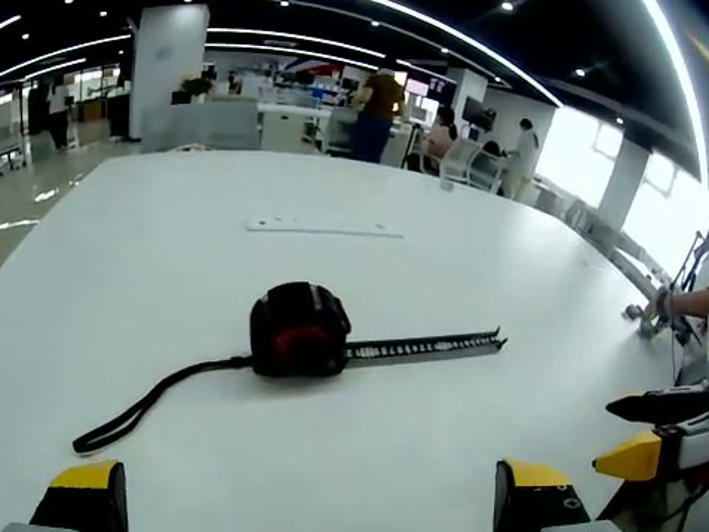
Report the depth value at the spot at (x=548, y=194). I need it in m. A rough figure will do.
around 4.06 m

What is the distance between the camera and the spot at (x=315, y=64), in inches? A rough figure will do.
around 213 in

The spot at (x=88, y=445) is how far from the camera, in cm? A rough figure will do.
around 15 cm

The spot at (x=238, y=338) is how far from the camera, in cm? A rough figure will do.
around 30 cm

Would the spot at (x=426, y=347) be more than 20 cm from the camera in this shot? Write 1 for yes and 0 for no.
1

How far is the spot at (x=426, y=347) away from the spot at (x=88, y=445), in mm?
around 354 mm

